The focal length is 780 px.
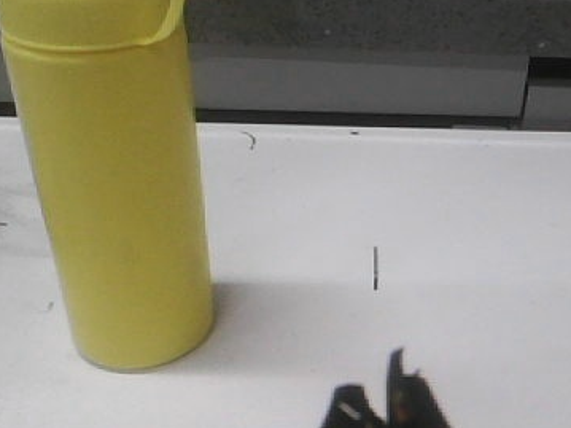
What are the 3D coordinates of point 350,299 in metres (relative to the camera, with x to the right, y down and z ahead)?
(0.032, 0.042, 0.381)

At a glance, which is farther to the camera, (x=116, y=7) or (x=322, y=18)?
(x=322, y=18)

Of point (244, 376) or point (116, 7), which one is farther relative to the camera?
point (244, 376)

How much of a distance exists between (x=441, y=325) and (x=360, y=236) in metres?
0.084

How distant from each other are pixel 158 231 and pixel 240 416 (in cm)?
8.2

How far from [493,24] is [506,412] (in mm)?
269

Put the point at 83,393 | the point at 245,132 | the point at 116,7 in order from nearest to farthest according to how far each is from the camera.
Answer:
the point at 116,7, the point at 83,393, the point at 245,132

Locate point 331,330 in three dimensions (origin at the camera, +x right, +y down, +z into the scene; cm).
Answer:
(2.1, 5.4, 36.2)

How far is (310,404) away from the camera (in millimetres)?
322

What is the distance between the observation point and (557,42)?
0.488m

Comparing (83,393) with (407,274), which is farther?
(407,274)

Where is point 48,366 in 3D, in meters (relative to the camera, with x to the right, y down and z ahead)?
(-0.100, 0.065, 0.348)

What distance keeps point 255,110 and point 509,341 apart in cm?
27.2

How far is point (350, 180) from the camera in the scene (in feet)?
1.576

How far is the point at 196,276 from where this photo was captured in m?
0.346

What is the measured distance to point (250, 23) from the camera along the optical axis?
1.659 feet

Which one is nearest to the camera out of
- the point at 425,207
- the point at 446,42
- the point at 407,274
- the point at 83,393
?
the point at 83,393

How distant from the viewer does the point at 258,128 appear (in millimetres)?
543

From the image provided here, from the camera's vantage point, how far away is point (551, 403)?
317 mm

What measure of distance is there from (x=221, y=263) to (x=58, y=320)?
0.272ft

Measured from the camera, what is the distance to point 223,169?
19.48 inches

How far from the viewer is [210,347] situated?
0.354 meters

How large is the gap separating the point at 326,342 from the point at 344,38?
22.8 cm
